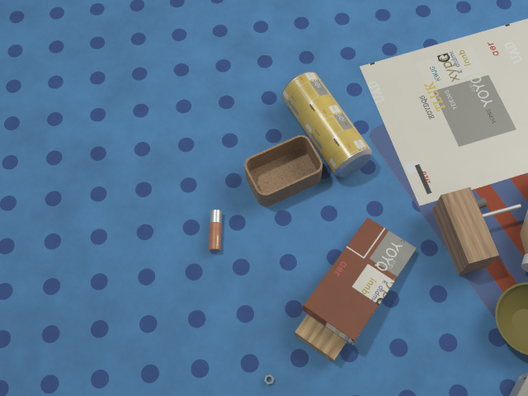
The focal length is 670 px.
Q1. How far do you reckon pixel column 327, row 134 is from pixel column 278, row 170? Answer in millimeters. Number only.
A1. 80

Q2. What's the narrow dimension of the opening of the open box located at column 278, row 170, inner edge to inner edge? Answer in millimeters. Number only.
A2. 50

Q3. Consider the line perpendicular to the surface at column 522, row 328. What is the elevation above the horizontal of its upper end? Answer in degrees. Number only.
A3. 90

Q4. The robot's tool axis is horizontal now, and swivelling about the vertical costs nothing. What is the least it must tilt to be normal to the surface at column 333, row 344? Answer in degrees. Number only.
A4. 90

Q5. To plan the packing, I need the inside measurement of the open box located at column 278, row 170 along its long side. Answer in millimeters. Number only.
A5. 82

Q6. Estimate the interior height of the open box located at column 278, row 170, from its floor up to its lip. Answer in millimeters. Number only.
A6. 35

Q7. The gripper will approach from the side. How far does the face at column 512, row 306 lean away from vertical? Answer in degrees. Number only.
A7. 55

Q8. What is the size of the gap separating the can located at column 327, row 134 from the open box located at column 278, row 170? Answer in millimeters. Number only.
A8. 5

